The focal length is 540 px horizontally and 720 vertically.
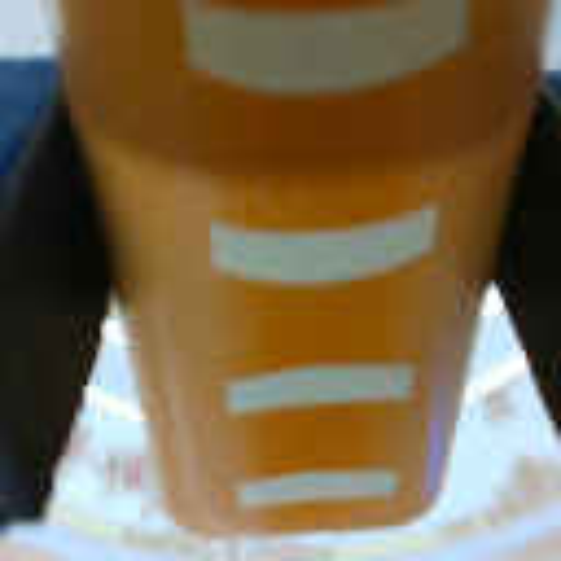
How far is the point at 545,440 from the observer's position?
0.155 m

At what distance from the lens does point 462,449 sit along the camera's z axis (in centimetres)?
15.9
